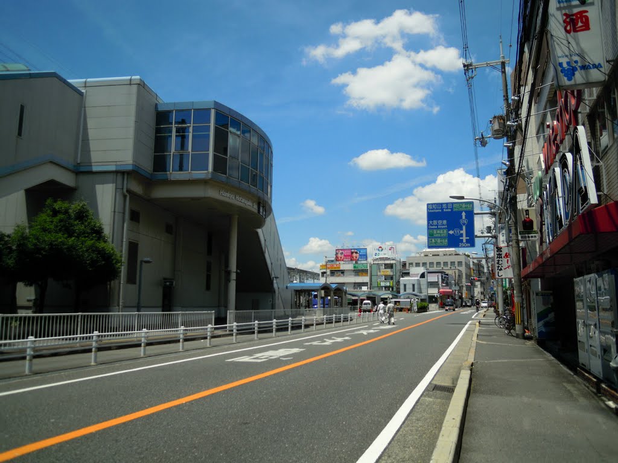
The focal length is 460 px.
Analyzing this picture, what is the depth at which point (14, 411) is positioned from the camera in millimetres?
6555

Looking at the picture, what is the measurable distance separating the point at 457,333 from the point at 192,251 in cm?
1922

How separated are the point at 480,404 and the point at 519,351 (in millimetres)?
8983

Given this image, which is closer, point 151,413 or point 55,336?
point 151,413

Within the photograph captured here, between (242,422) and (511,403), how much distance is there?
4.44 metres

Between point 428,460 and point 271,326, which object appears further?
point 271,326

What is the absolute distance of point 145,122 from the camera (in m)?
26.1

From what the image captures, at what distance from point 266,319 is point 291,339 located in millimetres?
6984

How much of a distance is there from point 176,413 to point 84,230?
17245 millimetres

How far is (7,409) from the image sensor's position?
668 cm

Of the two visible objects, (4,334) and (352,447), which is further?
(4,334)

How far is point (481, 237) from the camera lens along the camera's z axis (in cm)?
3438

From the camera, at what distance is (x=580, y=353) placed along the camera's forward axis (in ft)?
31.4

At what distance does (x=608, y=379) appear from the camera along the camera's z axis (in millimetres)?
7711

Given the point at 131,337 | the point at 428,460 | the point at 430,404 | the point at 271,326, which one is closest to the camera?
the point at 428,460

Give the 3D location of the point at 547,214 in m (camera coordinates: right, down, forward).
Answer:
(7.46, -0.54, 14.40)

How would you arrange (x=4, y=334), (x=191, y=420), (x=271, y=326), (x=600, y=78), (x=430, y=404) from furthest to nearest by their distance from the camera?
(x=271, y=326), (x=4, y=334), (x=600, y=78), (x=430, y=404), (x=191, y=420)

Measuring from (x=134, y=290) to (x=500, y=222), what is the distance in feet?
91.3

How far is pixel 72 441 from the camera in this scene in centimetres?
512

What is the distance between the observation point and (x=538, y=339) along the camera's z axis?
17.4m

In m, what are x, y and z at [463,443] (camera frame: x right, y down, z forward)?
(1.84, 2.53, 5.47)

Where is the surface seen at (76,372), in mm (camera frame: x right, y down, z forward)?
(-5317, 3221, 10500)

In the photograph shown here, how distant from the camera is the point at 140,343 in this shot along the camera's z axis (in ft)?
55.9
